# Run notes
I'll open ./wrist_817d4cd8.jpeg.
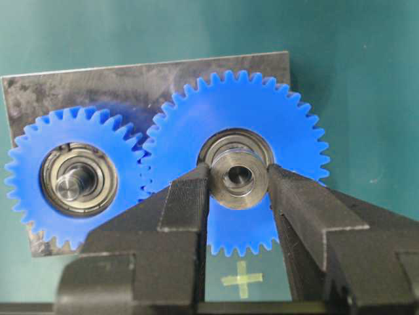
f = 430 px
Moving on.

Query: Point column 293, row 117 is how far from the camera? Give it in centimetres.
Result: ~18.0 centimetres
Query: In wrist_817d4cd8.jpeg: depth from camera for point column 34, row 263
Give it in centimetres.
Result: ~26.7 centimetres
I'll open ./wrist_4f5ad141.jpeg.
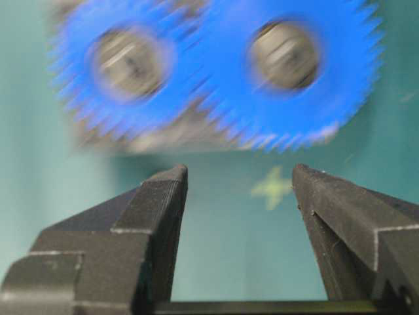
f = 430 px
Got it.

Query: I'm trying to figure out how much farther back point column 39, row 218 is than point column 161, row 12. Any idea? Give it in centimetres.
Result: ~9.6 centimetres
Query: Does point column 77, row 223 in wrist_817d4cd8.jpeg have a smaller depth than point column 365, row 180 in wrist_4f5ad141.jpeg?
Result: yes
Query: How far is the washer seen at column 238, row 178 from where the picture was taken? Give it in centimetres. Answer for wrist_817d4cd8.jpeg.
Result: ~17.1 centimetres
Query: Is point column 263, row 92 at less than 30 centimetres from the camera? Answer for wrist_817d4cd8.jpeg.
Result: yes
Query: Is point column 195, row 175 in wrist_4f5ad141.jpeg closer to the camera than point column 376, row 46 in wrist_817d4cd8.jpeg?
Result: no
